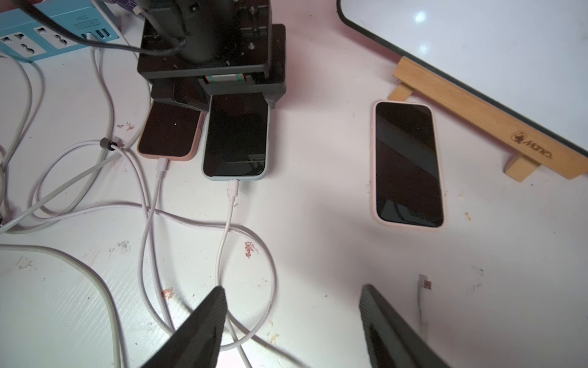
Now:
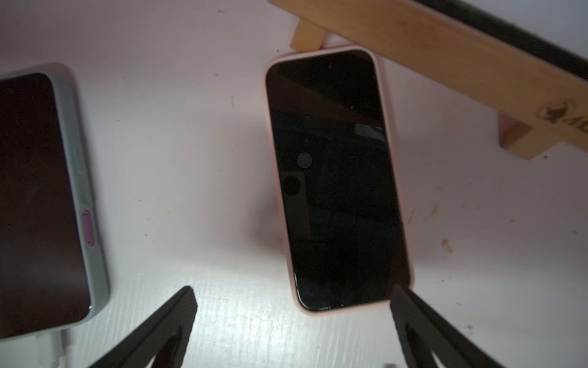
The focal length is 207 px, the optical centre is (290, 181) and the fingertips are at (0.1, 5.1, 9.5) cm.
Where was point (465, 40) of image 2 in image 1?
[476, 101]
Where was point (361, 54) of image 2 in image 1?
[425, 108]
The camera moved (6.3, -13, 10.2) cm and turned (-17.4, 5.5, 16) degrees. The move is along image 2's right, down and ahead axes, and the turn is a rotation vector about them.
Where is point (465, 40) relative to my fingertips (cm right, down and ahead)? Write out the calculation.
In image 1: (476, 101)
Lens distortion: small
Corrected for the turn = (476, 101) rotated by (17.4, -5.5, -16) degrees = (438, -29)
Shift in y = -29 − 40 = -69 px
Pixels from centre = -29 − 181 = -210 px
Depth = (focal length × move down − pixels from centre × move ahead) / shift = (207 × (-13) − (-210) × 10.2) / (-69) = (-2691 − (-2142)) / (-69) = -549 / (-69) = 8.0 cm
Right of the camera ≈ 6.8 cm
Down from the camera ≈ -5.1 cm
From the fingertips = (right, down, depth) − fingertips = (6.8, -5.1, 8.0) − (0.1, 5.1, 9.5) = (6.7, -10.2, -1.5) cm
Between the fingers? no
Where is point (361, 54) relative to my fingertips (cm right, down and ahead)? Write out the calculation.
In image 1: (425, 108)
Lens distortion: small
Corrected for the turn = (425, 108) rotated by (17.4, -5.5, -16) degrees = (384, -6)
Shift in y = -6 − 54 = -60 px
Pixels from centre = -6 − 181 = -187 px
Depth = (focal length × move down − pixels from centre × move ahead) / shift = (207 × (-13) − (-187) × 10.2) / (-60) = (-2691 − (-1907.4)) / (-60) = -783.6 / (-60) = 13.1 cm
Right of the camera ≈ 4.5 cm
Down from the camera ≈ -7.5 cm
From the fingertips = (right, down, depth) − fingertips = (4.5, -7.5, 13.1) − (0.1, 5.1, 9.5) = (4.4, -12.6, 3.6) cm
Between the fingers? no
